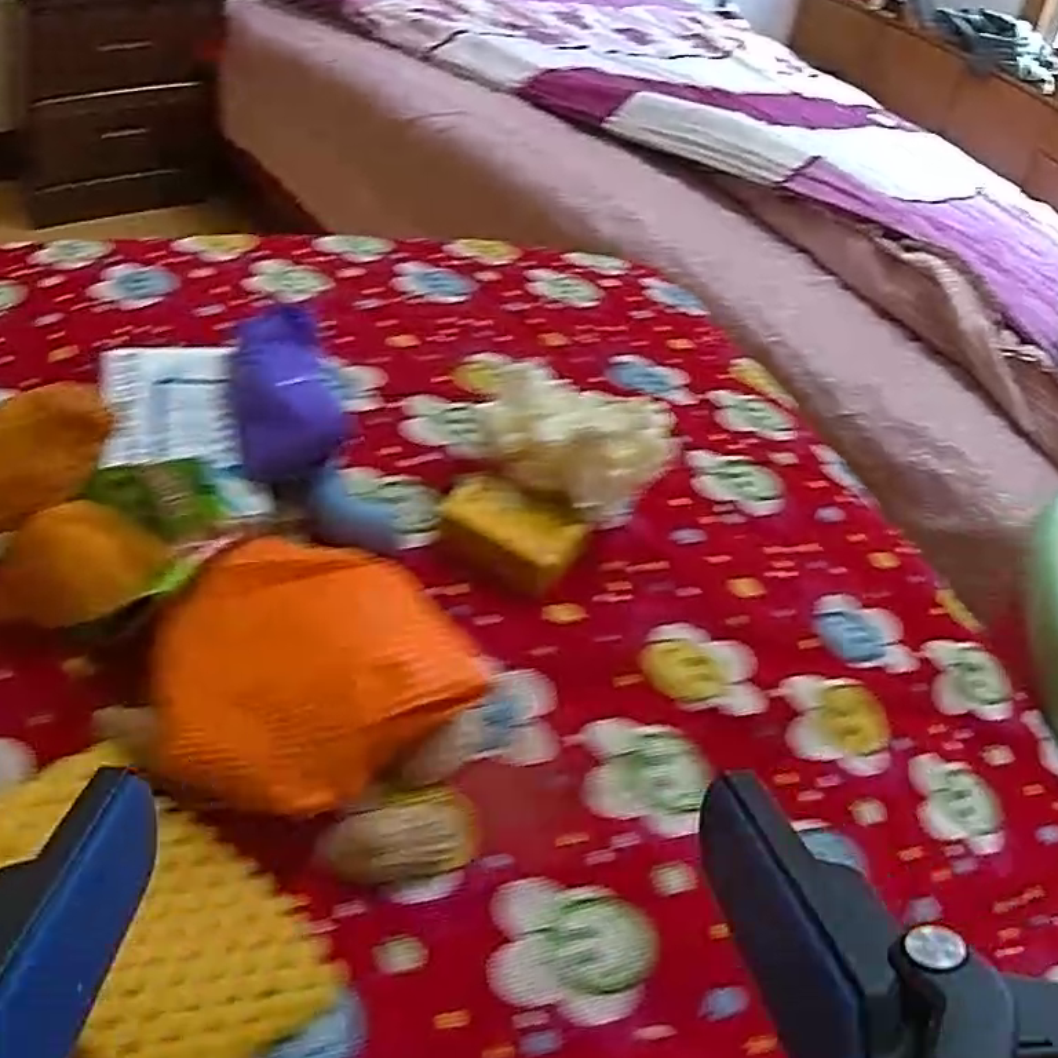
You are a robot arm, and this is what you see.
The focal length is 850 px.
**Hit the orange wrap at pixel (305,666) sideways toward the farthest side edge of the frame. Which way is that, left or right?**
right

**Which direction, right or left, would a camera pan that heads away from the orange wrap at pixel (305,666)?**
right

